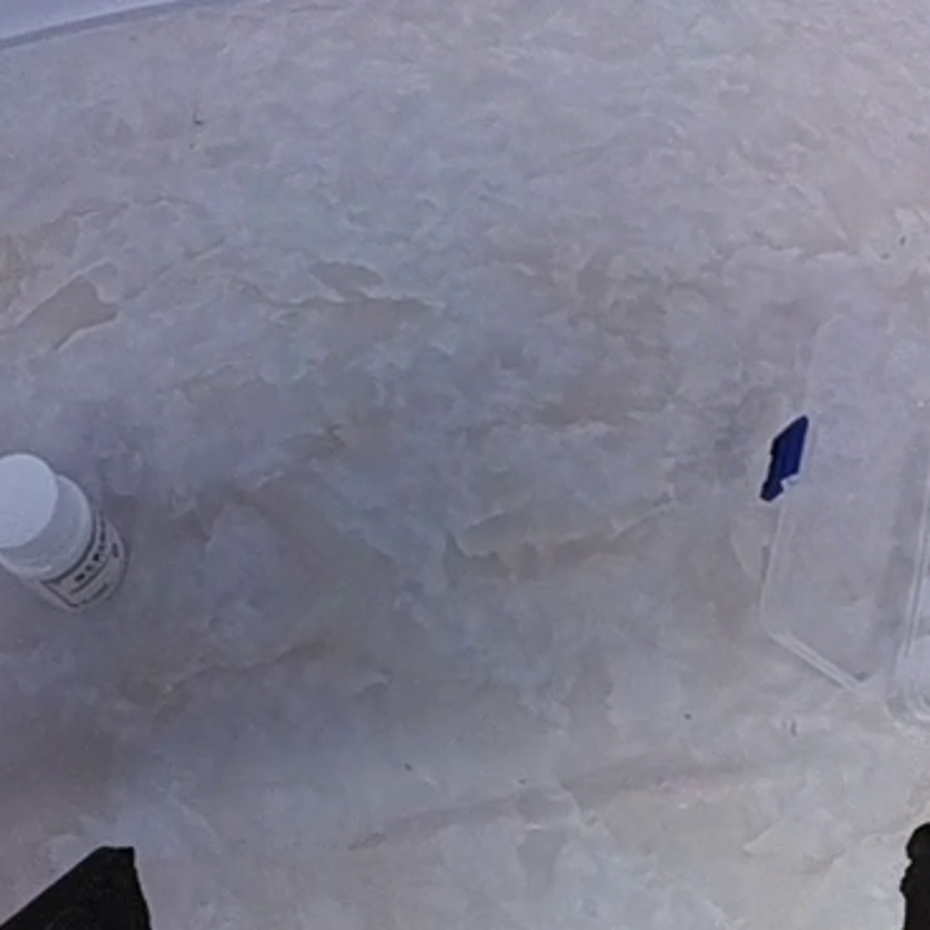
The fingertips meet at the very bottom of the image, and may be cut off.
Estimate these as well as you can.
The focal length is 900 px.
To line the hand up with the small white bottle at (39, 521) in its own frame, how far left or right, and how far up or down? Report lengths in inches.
5.2 in left, 1.0 in down
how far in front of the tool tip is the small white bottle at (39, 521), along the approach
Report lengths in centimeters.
12.9 cm
